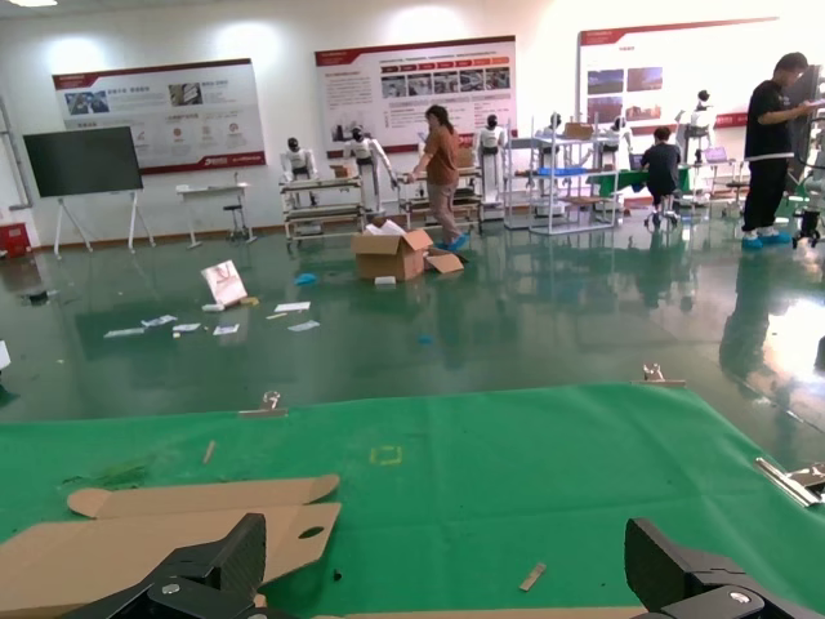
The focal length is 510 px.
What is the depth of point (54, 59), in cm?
650.7
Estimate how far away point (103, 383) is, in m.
2.870
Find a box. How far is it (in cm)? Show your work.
Position in the image: (382, 257)
Endpoints: (357, 258), (423, 254)
Apparent size = √((423 − 357)² + (258 − 254)²) = 66 px
Physical size ≈ 59.7 cm
Distance = focal length × physical size ÷ apparent size = 510 × 59.7 ÷ 66 = 461.3 cm
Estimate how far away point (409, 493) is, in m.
0.557
